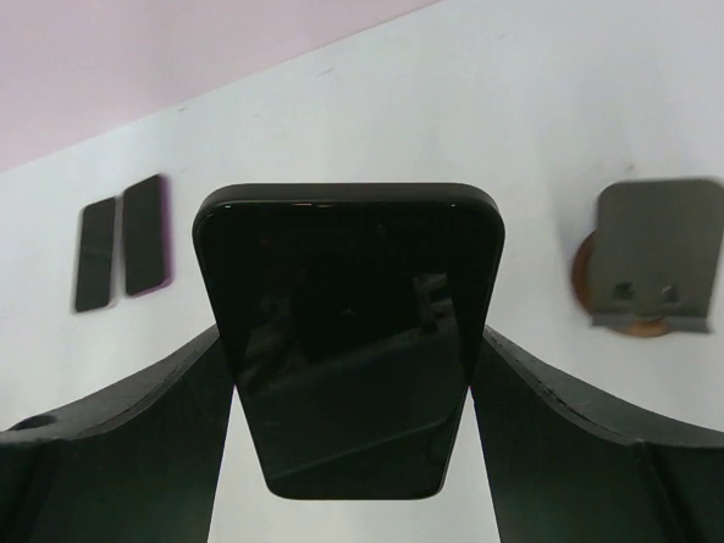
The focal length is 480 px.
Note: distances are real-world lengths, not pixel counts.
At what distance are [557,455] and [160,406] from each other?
0.238 feet

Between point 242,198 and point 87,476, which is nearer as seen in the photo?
point 87,476

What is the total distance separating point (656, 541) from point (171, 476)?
0.272ft

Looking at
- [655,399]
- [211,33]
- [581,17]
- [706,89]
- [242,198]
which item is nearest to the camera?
[242,198]

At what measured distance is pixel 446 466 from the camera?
0.576ft

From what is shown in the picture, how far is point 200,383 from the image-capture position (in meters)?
0.111

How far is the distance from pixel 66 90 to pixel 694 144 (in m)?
0.667

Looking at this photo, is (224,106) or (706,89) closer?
(706,89)

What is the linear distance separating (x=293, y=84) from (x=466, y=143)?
225mm

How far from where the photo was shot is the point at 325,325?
0.126 m

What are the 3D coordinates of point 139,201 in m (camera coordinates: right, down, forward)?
(-0.273, -0.085, 0.582)

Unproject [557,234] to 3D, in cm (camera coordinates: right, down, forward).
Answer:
(16.0, -3.0, 39.3)

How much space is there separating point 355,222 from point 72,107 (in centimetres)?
65.6

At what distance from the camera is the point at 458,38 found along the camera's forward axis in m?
0.482

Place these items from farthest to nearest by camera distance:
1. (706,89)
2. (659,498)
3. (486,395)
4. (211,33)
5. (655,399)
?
1. (211,33)
2. (706,89)
3. (655,399)
4. (486,395)
5. (659,498)

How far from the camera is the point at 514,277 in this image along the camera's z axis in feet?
1.301

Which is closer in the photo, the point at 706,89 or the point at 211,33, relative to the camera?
the point at 706,89

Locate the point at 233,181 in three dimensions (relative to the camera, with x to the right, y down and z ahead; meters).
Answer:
(-0.146, -0.103, 0.544)

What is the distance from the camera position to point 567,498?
7.9cm

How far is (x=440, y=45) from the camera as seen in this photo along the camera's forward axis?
1.601 ft

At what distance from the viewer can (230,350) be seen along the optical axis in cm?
13.2

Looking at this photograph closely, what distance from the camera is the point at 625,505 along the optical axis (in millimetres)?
62

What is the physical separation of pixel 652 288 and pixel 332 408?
0.246 m
